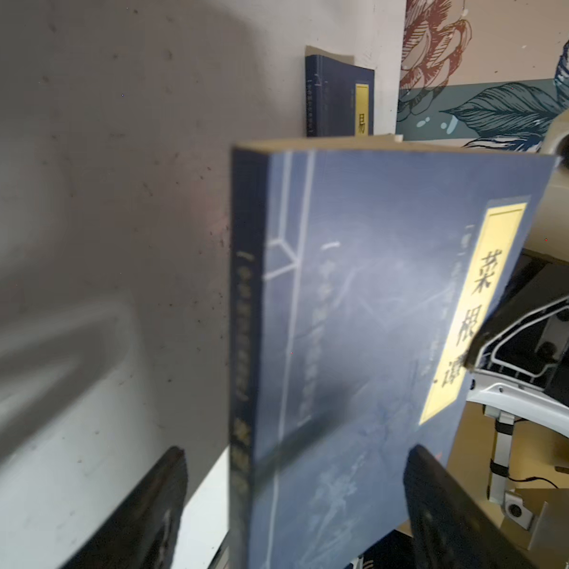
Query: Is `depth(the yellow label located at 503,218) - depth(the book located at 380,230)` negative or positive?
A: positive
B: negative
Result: A
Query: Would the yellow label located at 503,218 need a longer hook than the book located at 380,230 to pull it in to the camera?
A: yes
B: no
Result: A
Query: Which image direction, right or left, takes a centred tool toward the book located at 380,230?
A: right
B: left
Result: A
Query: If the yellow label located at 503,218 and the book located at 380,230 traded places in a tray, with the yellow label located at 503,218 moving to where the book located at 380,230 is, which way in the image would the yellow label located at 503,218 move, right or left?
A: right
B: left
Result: B
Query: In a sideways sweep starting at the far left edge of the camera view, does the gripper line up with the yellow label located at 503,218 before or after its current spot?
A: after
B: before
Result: A
